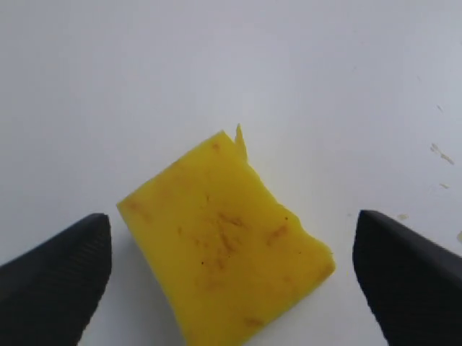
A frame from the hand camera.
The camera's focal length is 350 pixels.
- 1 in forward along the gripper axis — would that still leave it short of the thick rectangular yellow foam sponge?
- Yes
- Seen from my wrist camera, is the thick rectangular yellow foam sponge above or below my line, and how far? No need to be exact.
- Down 3 in
